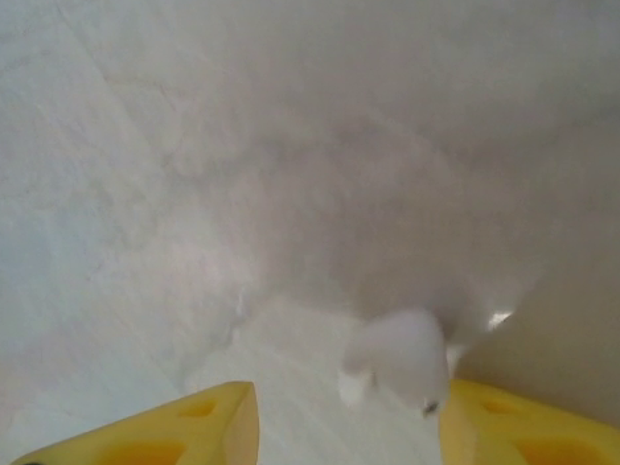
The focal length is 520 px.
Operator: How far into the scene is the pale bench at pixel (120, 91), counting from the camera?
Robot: 112 mm
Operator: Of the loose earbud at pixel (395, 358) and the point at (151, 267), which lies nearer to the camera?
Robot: The loose earbud at pixel (395, 358)
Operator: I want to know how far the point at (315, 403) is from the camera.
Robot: 119 mm
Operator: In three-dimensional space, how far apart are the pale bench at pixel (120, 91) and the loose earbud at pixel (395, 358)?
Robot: 79 mm
